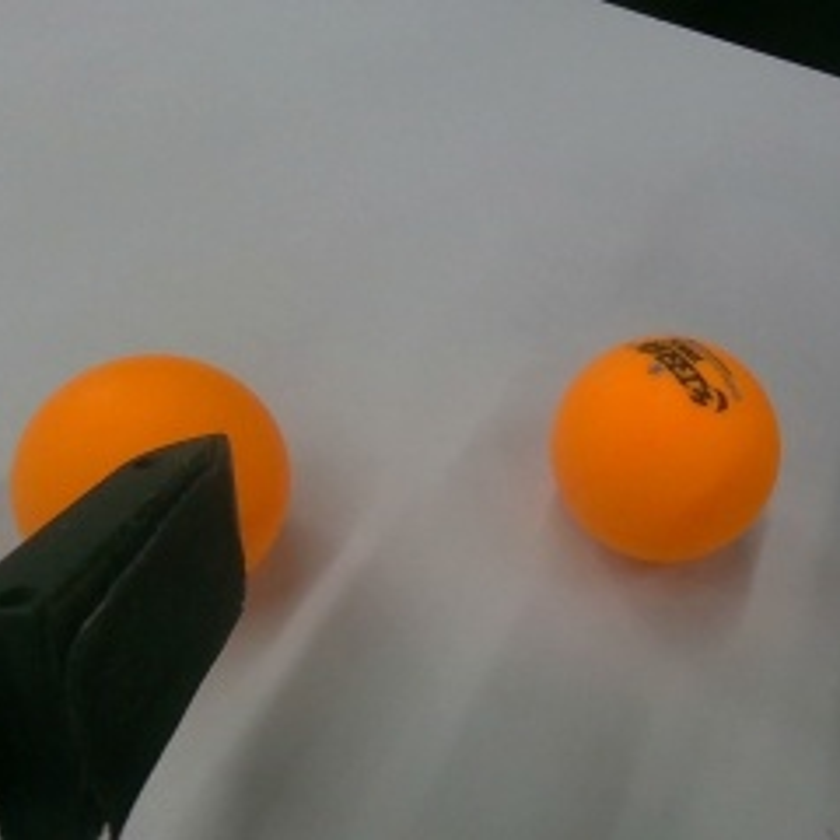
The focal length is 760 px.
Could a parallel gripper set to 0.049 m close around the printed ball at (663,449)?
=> Yep
